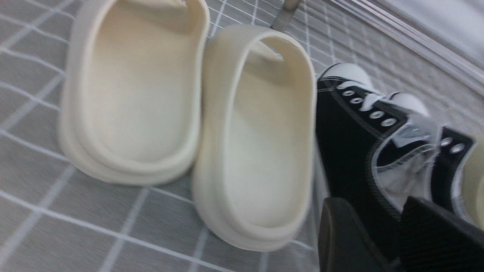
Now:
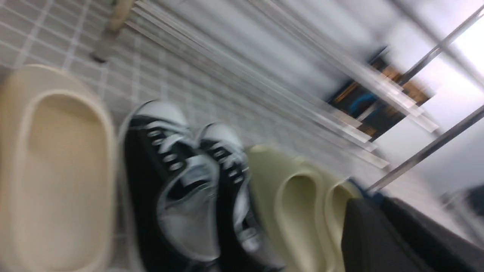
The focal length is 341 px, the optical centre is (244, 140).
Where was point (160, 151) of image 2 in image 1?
[362, 108]
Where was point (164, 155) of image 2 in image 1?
[369, 112]
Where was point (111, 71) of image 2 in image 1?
hidden
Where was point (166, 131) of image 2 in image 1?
[360, 91]
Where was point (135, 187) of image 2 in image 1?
[337, 147]
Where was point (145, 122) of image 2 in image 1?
[335, 84]
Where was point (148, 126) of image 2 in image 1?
[340, 86]
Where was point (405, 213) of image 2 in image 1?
on the gripper
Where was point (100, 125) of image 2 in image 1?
[304, 77]
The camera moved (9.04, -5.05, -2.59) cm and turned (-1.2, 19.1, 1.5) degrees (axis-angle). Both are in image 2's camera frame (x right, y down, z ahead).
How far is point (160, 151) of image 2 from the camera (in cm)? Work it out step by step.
In image 1: (362, 108)
Lens distortion: small
With the camera's turn undone = (362, 108) rotated by (1.2, -19.1, -1.5) degrees = (243, 101)
Shift in x = 243 - 160 = 83 px
Pixels from centre = 243 - 244 = -1 px
Depth = (focal length * move right - pixels from centre * move ahead) / shift = (341 * 9.04 - (-1) * (-2.59)) / 83 = (3082.64 - 2.59) / 83 = 3080.05 / 83 = 37.1 cm
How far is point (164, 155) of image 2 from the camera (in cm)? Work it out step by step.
In image 1: (369, 112)
Lens distortion: small
With the camera's turn undone = (369, 112) rotated by (1.2, -19.1, -1.5) degrees = (249, 105)
Shift in x = 249 - 164 = 85 px
Pixels from centre = 249 - 244 = 5 px
Depth = (focal length * move right - pixels from centre * move ahead) / shift = (341 * 9.04 - 5 * (-2.59)) / 85 = (3082.64 - (-12.95)) / 85 = 3095.59 / 85 = 36.4 cm
